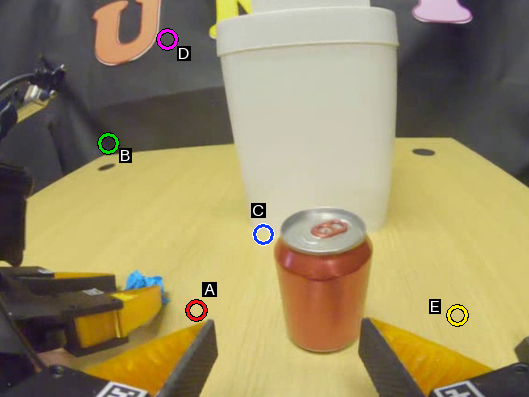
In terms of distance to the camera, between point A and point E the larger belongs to point A.
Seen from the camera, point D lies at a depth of 74.8 centimetres.
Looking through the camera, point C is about 39.2 centimetres away.
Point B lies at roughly 95.1 centimetres from the camera.
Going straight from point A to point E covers 25.5 centimetres.
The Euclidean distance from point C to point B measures 84.9 centimetres.
